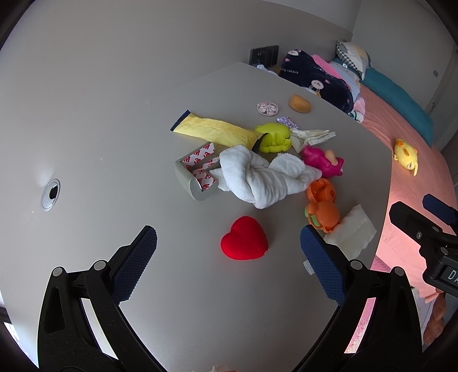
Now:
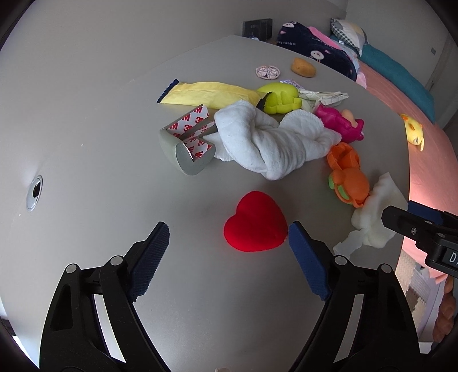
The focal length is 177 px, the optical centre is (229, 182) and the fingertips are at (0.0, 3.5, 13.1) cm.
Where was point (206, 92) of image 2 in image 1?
[213, 130]
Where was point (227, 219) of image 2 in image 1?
[224, 235]
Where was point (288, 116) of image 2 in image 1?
[276, 158]
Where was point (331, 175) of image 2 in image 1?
[307, 207]
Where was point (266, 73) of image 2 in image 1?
[266, 110]
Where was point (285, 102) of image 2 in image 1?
[278, 142]
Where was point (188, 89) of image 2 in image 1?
[198, 123]
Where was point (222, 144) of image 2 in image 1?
[224, 178]
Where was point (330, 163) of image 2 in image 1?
[308, 196]
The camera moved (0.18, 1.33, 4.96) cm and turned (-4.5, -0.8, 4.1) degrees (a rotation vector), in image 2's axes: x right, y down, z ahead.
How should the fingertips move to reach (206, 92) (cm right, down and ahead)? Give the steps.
Match in image 1: (213, 130)
Lens distortion: too large to triangulate
Depth: about 18.7 cm
Right of the camera: about -2.7 cm
Down from the camera: about -10.4 cm
Offset = (right, down, depth) - fingertips = (-2.7, -10.4, 18.7) - (0.0, 3.5, 13.1) = (-2.7, -13.9, 5.6) cm
Is that point where the fingertips would close? no
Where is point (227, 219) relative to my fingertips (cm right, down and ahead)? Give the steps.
Match in image 1: (224, 235)
Lens distortion: small
Without the rotation = (224, 235) rotated by (4.5, 0.8, -4.1) degrees = (230, 220)
Disparity in x = 230 - 227 = 3 px, too small to triangulate
Depth: about 13.0 cm
Right of the camera = (x - centre x) * depth / focal length = (227 - 229) * 13.0 / 177 = -0.1 cm
Down from the camera = (y - centre y) * depth / focal length = (219 - 182) * 13.0 / 177 = 2.7 cm
Offset = (right, down, depth) - fingertips = (-0.1, 2.7, 13.0) - (0.0, 3.5, 13.1) = (-0.1, -0.8, -0.1) cm
Is that point where the fingertips would close? yes
